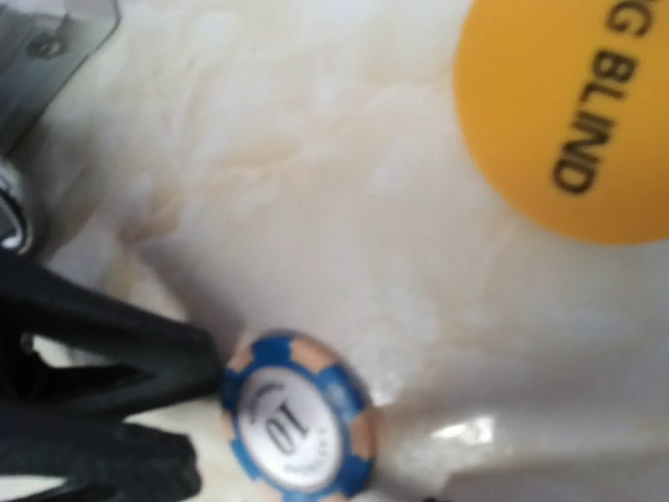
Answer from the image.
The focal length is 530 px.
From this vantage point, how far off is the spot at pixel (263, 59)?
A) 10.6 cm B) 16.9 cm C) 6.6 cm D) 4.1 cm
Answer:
A) 10.6 cm
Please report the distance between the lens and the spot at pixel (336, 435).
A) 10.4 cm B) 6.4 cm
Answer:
A) 10.4 cm
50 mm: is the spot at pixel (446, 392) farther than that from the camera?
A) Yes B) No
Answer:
A) Yes
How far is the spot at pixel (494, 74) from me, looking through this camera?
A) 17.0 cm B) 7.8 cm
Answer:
B) 7.8 cm
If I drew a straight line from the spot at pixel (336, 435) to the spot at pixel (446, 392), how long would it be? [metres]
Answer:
0.026 m
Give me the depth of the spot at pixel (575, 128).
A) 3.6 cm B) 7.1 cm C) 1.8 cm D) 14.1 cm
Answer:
B) 7.1 cm
